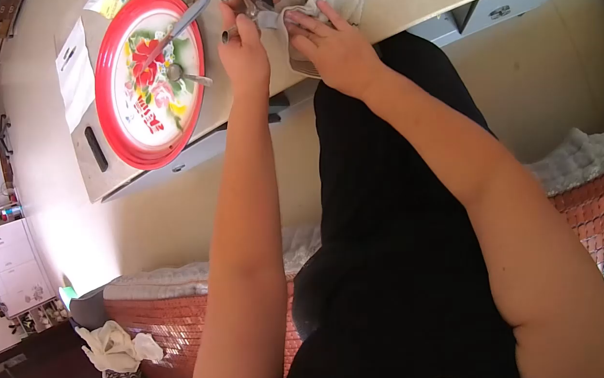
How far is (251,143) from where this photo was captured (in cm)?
32.4

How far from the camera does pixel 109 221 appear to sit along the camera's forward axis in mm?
1590

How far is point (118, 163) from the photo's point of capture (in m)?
0.68

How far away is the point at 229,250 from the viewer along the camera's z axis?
0.30 metres

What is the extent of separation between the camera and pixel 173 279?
91.7 cm

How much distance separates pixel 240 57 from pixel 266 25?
0.09m

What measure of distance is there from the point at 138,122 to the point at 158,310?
0.65 m

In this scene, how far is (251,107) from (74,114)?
76.1 centimetres

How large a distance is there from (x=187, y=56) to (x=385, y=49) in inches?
18.07

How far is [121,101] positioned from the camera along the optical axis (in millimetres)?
609

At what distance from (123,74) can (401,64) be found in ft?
2.20

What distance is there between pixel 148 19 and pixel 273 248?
22.77 inches

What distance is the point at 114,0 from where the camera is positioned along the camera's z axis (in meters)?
0.49

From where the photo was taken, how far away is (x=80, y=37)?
24.87 inches

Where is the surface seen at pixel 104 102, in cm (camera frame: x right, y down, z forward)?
(-49.3, -21.2, 60.5)

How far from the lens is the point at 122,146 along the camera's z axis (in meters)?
0.59

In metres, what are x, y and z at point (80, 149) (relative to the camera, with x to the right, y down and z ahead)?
(-0.695, -0.115, 0.745)

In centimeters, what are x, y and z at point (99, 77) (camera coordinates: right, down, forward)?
(-51.0, -27.9, 58.9)
